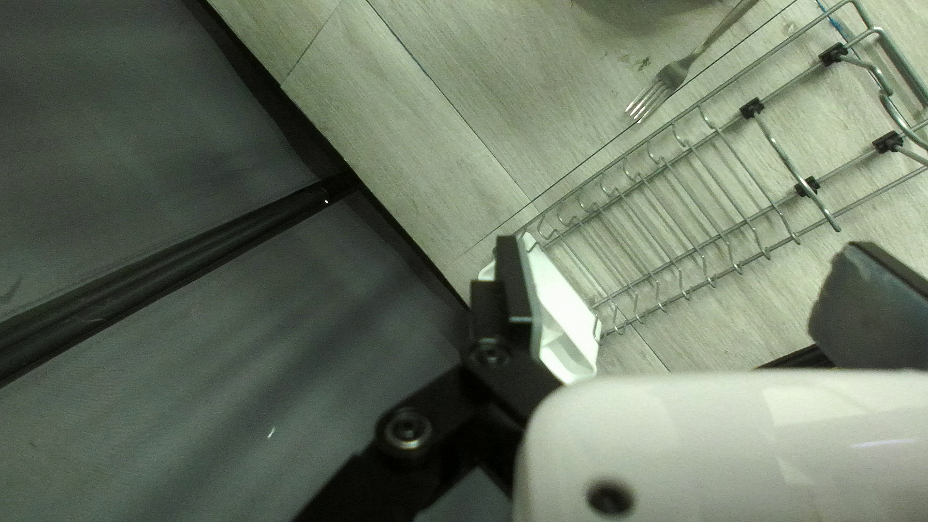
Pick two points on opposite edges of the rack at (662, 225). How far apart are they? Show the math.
Real size ≈ 16.5 cm
Edge pixels: (687, 108), (783, 245)
Size in the image = sqrt((783 - 687)^2 + (245 - 108)^2) = 167 px
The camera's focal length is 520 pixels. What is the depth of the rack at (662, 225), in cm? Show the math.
Depth = focal length * real size / size in the image = 520 * 16.5 / 167 = 51.4 cm
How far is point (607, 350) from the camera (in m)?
0.632
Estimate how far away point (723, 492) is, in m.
0.065
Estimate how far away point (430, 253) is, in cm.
66.9
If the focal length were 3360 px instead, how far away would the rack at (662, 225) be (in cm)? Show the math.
Depth = focal length * real size / size in the image = 3360 * 16.5 / 167 = 332.0 cm
